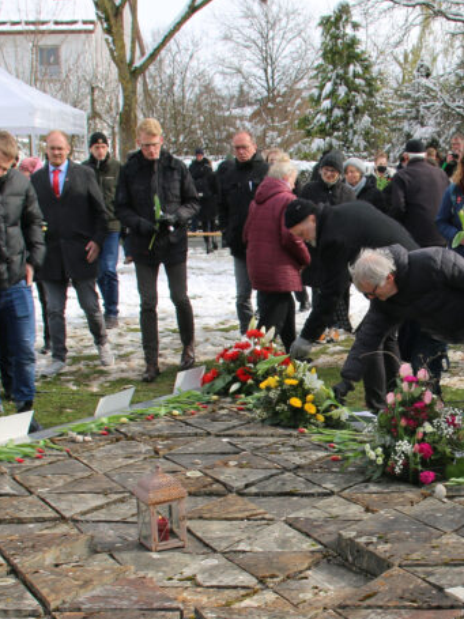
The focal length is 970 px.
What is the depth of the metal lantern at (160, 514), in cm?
400.8
